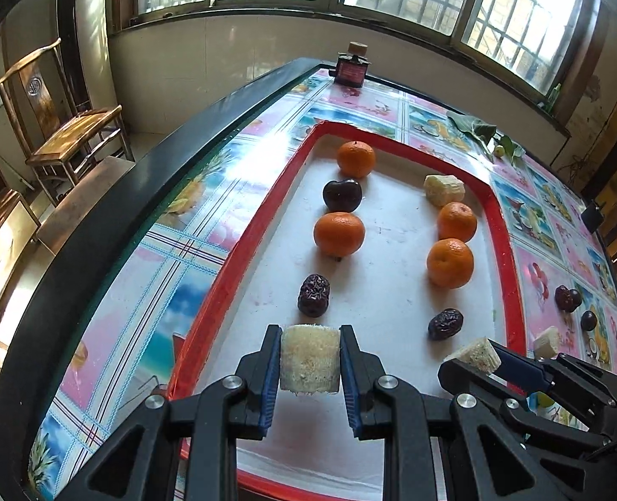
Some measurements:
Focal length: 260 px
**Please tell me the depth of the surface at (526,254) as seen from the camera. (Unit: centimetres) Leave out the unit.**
22.8

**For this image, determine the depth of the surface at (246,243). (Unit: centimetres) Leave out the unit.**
15.3

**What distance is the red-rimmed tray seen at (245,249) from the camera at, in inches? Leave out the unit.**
6.0

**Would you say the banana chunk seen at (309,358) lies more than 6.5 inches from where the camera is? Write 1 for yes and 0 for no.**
0

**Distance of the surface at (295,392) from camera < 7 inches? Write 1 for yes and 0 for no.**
1

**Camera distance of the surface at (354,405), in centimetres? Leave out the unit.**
7.0

